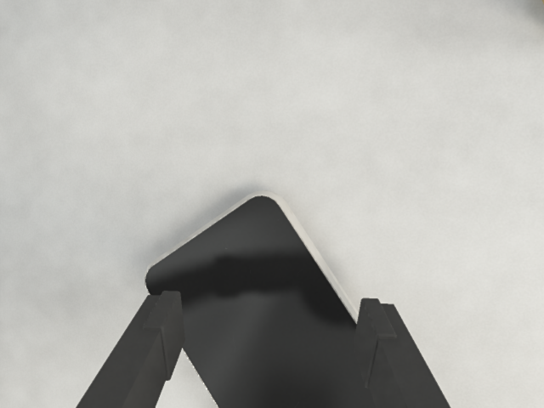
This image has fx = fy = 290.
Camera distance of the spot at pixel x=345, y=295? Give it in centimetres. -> About 11.5 centimeters
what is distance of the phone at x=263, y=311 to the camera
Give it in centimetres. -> About 11.9 centimeters
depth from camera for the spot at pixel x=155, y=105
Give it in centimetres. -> About 13.2 centimeters
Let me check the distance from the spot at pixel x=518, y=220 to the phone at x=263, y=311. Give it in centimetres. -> About 10.2 centimeters
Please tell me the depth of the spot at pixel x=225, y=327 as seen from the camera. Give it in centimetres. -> About 12.3 centimeters
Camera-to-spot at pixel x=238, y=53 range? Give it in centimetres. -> About 12.2 centimeters
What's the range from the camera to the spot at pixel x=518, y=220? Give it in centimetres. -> About 10.5 centimeters
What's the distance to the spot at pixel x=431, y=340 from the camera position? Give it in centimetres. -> About 11.4 centimeters
